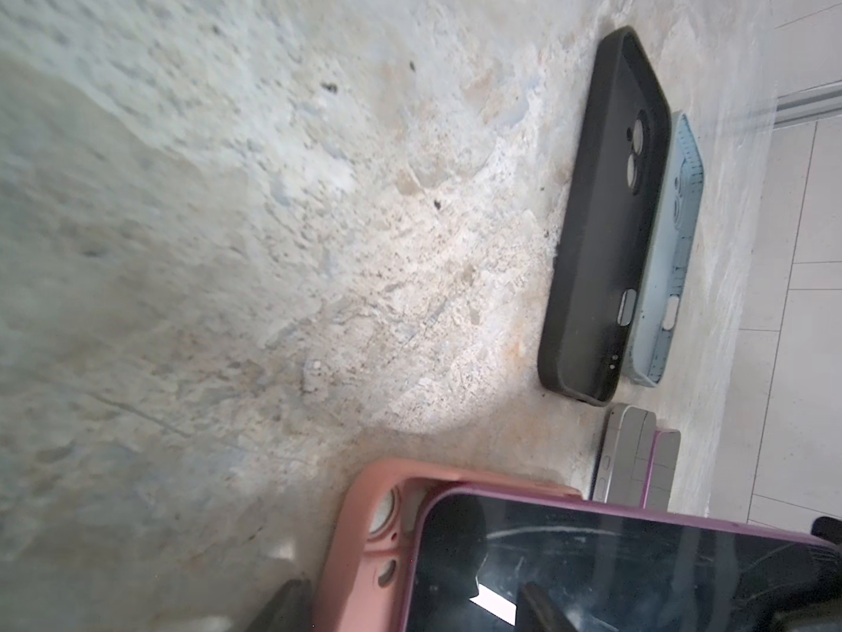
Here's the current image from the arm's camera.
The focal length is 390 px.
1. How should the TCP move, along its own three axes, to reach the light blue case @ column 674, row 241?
18.8 centimetres to the right / 4.0 centimetres up / 22.5 centimetres forward
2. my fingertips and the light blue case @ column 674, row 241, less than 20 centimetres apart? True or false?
False
